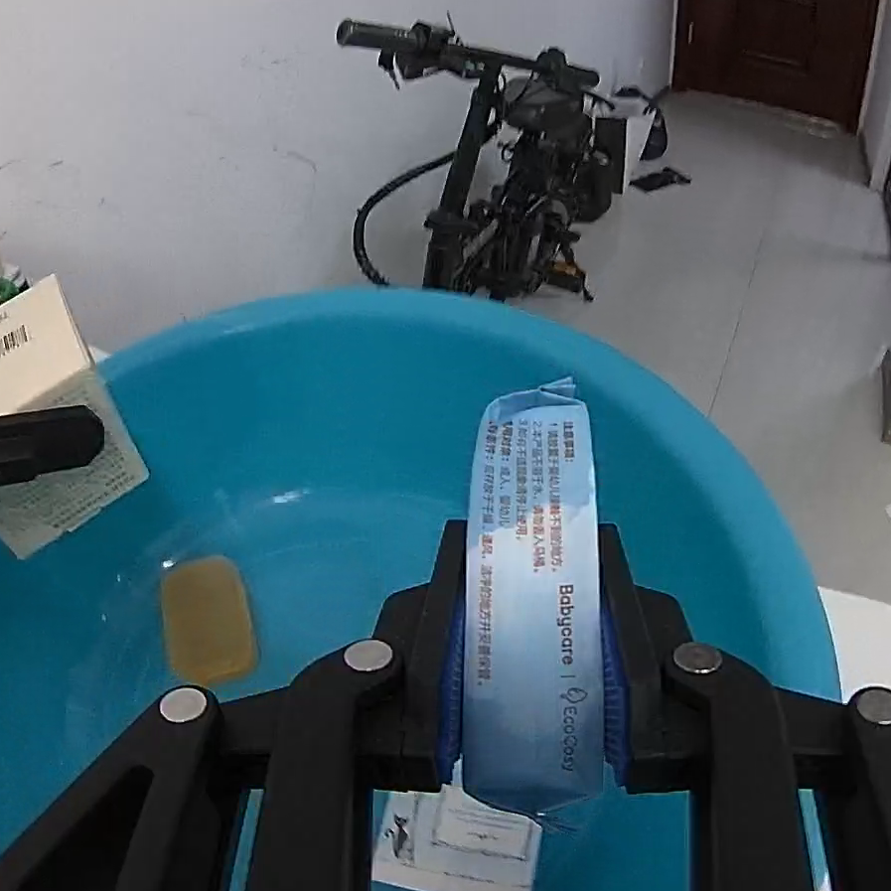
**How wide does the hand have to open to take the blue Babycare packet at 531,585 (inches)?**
0.9 inches.

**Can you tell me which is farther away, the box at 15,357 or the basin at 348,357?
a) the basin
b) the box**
a

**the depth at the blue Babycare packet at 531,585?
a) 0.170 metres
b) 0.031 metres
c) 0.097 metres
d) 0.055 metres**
c

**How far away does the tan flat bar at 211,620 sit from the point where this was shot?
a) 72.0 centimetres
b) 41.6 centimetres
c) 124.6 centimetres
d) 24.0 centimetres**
d

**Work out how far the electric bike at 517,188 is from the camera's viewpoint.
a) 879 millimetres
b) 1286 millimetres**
b

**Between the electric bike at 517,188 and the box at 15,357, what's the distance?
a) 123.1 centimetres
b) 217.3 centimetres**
a

